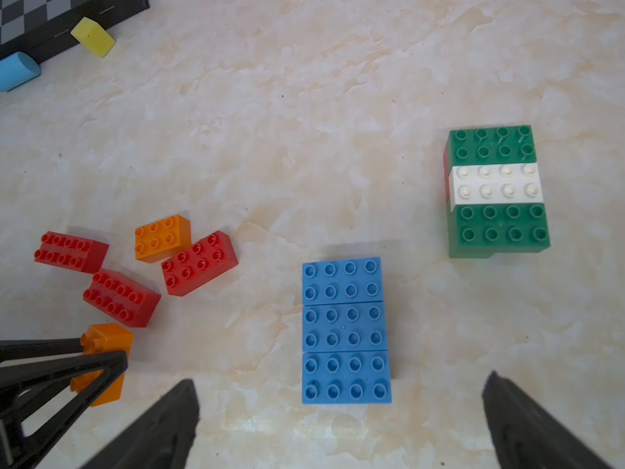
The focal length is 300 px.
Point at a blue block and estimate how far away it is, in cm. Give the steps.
Location: (340, 327)
Endpoints: (302, 328), (385, 326)
Apparent size = sqrt((385 - 302)**2 + (328 - 326)**2) = 83 px
Actual size ~ 6.3 cm
Distance = focal length * actual size / apparent size = 300 * 6.3 / 83 = 22.8 cm
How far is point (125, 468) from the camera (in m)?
0.065
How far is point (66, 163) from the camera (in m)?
0.379
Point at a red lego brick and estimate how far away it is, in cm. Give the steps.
Location: (207, 260)
Endpoints: (165, 283), (231, 245)
Apparent size = sqrt((231 - 165)**2 + (283 - 245)**2) = 76 px
Actual size ~ 7.0 cm
Distance = focal length * actual size / apparent size = 300 * 7.0 / 76 = 27.6 cm
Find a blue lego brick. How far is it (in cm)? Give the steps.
Location: (343, 377)
Endpoints: (302, 379), (389, 377)
Apparent size = sqrt((389 - 302)**2 + (379 - 377)**2) = 87 px
Actual size ~ 6.3 cm
Distance = focal length * actual size / apparent size = 300 * 6.3 / 87 = 21.7 cm
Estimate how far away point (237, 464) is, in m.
0.245
